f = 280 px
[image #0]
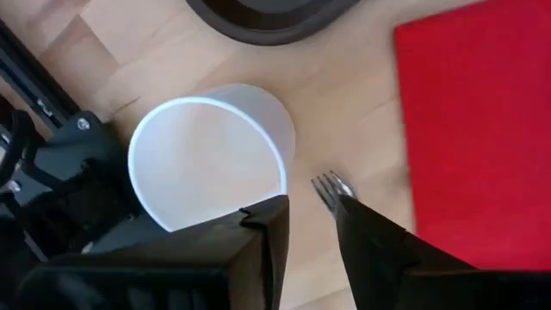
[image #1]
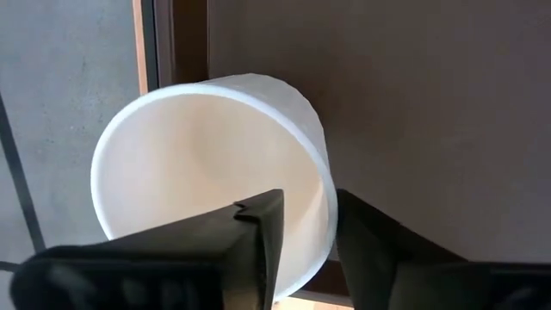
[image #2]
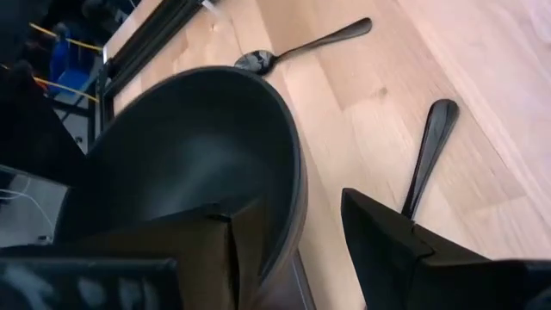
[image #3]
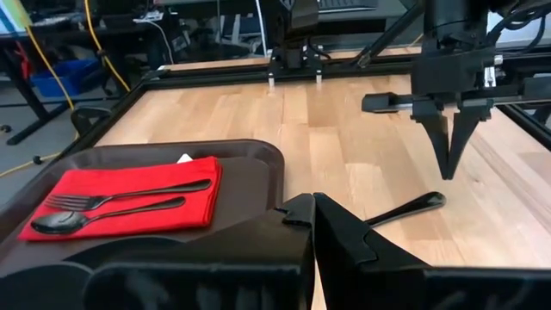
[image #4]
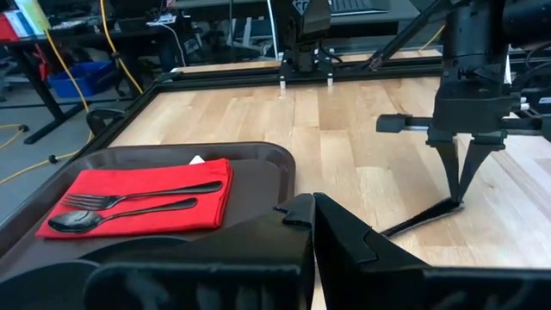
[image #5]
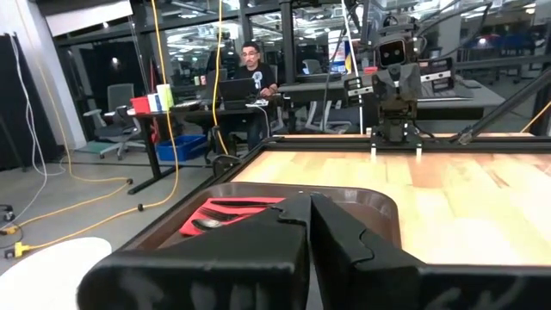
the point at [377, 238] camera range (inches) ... 3
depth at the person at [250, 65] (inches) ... 115
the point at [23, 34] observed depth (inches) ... 149
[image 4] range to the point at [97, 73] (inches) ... 122
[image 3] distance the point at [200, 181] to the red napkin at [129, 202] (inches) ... 4
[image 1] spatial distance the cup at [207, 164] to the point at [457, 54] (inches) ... 6
